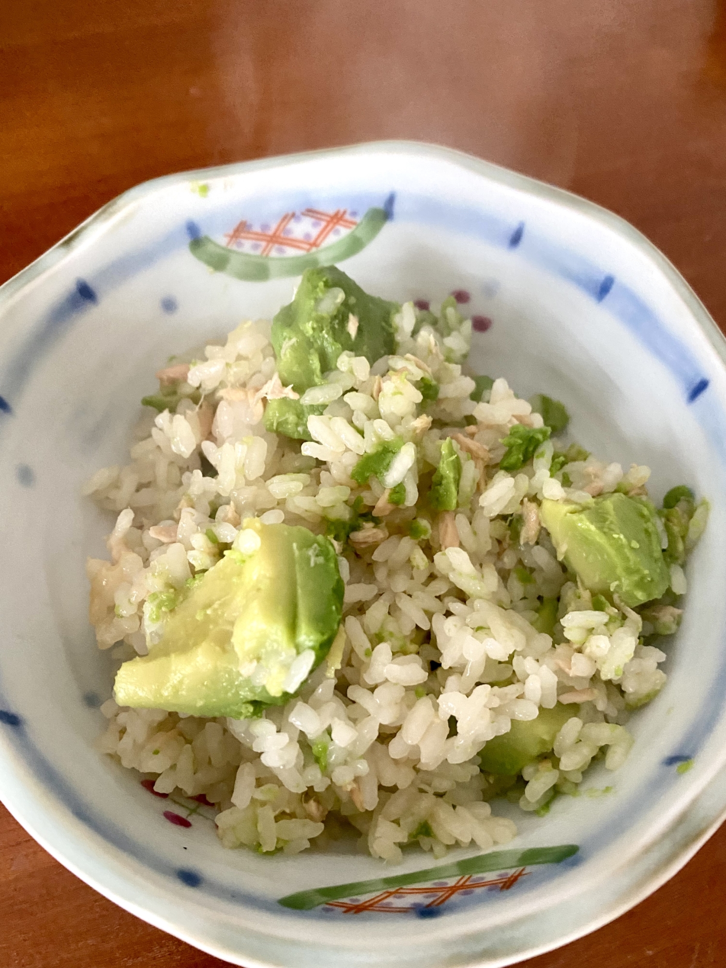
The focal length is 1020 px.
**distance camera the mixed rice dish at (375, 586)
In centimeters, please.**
About 20.5 cm from the camera.

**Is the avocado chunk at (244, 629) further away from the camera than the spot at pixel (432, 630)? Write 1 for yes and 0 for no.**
0

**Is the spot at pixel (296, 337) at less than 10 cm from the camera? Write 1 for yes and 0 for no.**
0

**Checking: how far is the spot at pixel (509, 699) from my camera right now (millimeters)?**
The spot at pixel (509, 699) sits about 192 mm away.

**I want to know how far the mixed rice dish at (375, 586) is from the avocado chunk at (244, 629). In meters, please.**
Around 0.039 m, point to point.

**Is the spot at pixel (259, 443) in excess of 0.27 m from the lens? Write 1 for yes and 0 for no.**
0

